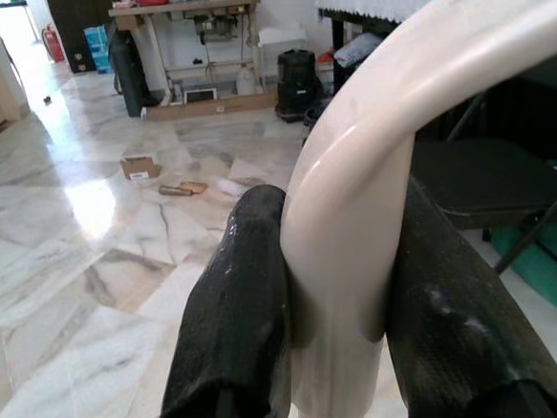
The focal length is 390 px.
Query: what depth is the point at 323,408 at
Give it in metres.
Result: Approximately 0.088 m.
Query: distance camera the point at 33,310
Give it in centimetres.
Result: Approximately 119.9 cm.
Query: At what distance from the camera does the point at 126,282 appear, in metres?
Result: Approximately 1.262 m.
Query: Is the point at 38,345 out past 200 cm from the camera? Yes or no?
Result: No.
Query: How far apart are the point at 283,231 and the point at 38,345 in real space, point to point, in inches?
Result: Approximately 50.0 in.
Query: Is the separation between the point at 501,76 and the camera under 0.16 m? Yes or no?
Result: Yes.
